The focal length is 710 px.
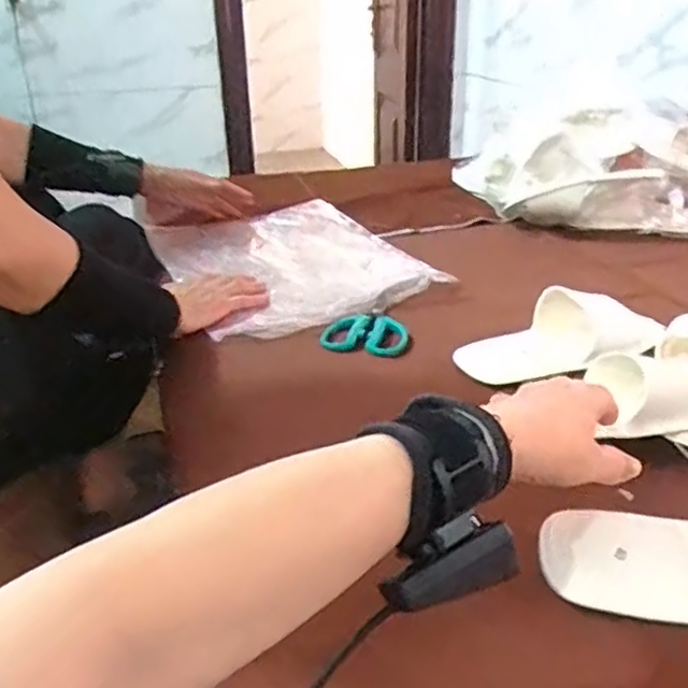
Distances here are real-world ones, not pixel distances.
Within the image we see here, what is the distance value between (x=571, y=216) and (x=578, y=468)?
0.729 metres

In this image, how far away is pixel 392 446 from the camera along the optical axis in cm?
32.7

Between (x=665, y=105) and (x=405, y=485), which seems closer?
(x=405, y=485)

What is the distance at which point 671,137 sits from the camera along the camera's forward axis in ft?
3.621

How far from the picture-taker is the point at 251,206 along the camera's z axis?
1.213m

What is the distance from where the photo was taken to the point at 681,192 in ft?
3.620

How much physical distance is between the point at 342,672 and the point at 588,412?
0.199 metres

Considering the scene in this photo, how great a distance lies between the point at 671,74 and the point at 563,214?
3.094 ft

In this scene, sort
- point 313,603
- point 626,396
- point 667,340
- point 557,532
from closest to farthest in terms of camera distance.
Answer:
point 313,603 → point 557,532 → point 626,396 → point 667,340

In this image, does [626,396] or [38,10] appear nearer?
[626,396]

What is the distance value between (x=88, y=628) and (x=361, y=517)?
0.118m

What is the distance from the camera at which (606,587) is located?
436 millimetres

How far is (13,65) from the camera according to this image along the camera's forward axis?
1.996 metres

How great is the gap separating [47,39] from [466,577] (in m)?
2.245

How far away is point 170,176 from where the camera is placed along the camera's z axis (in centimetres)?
107.8

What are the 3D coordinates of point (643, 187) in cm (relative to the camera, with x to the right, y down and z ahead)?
(44.6, -23.3, 106.0)

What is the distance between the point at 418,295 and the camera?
871mm

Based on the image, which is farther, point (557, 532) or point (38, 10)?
point (38, 10)

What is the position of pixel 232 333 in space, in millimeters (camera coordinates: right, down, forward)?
(-121, -11, 772)

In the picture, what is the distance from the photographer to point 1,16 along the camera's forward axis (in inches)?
73.35

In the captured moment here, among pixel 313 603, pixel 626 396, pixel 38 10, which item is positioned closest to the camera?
pixel 313 603

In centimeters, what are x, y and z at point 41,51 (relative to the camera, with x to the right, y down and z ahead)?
(-90.4, -87.5, 212.5)
